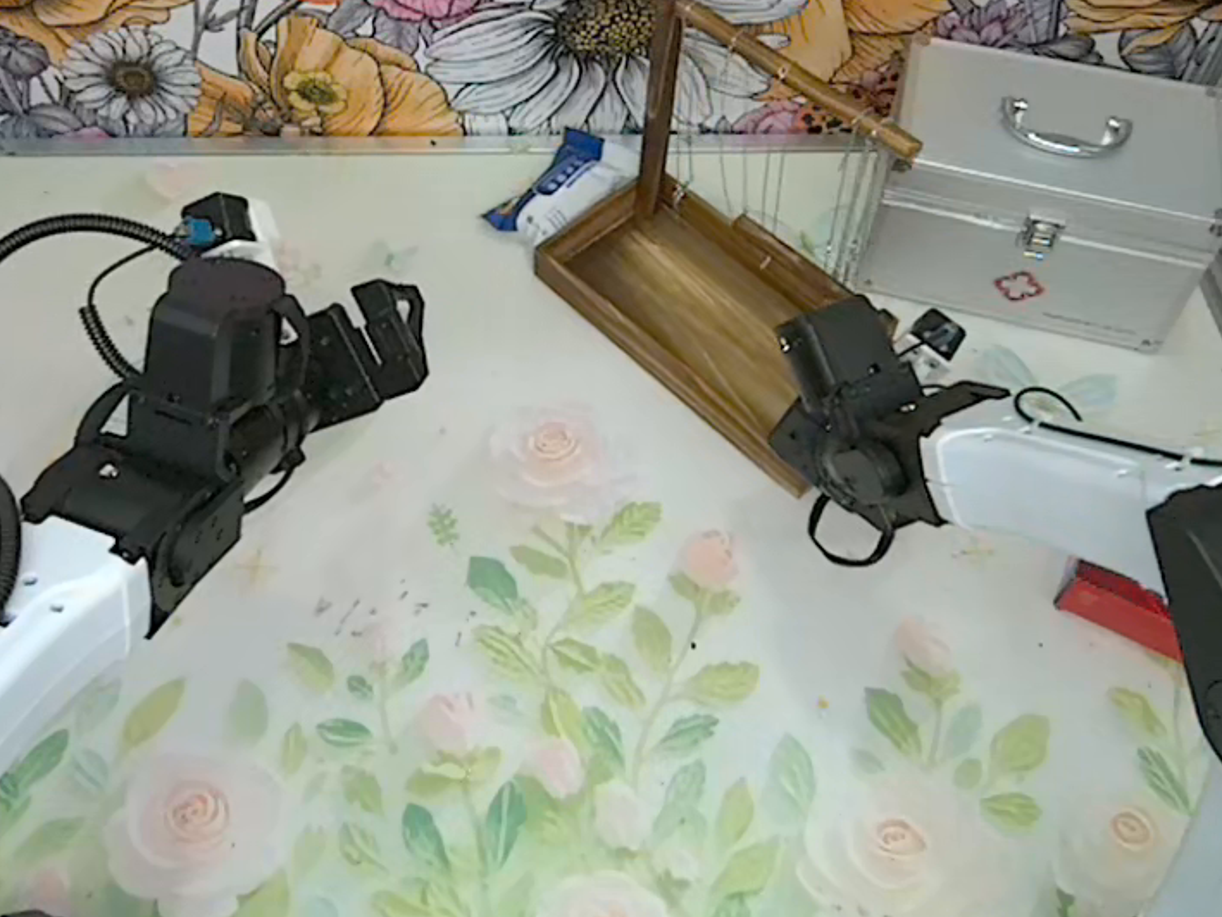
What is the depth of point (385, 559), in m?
0.97
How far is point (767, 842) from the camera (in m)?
0.84
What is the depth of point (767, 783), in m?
0.87
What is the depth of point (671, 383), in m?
1.05
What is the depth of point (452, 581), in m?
0.96
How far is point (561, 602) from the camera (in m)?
0.95
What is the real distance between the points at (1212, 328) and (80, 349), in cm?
91.5
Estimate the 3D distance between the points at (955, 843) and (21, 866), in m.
0.60
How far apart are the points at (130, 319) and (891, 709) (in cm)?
67.6
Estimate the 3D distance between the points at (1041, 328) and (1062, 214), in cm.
12.4
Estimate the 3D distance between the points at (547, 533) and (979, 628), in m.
0.32
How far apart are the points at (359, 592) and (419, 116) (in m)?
0.49
